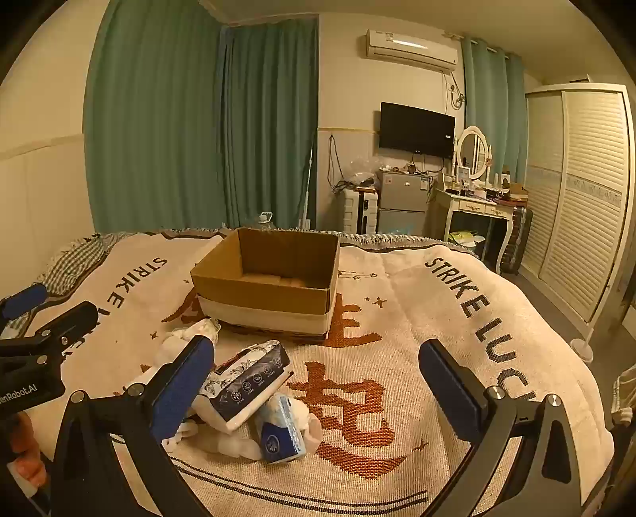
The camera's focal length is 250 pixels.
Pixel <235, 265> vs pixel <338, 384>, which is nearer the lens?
Should be pixel <338, 384>.
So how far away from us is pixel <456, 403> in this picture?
67mm or so.
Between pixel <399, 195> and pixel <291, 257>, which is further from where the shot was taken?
Pixel <399, 195>.
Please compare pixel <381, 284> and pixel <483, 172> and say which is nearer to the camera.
Pretty sure it's pixel <381, 284>.
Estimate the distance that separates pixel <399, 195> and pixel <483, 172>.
~1026mm
